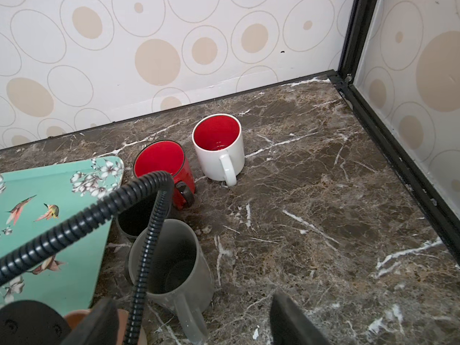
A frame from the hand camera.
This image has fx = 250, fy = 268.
how far is the hand from the grey mug @ (x=170, y=267) at the finger tips
Roughly is fine. Write numbers in words. twenty-seven centimetres
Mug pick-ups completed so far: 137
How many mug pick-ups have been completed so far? 137 mug pick-ups have been completed so far.
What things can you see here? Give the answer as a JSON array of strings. ["white mug with a red inside", "red mug", "grey mug", "dark mug", "tray with birds and flowers", "marble-patterned surface", "wall with a circle pattern", "black ribbed cable"]
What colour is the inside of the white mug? The inside of the white mug is red.
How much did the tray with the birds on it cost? I can't tell what the tray cost from a photo.
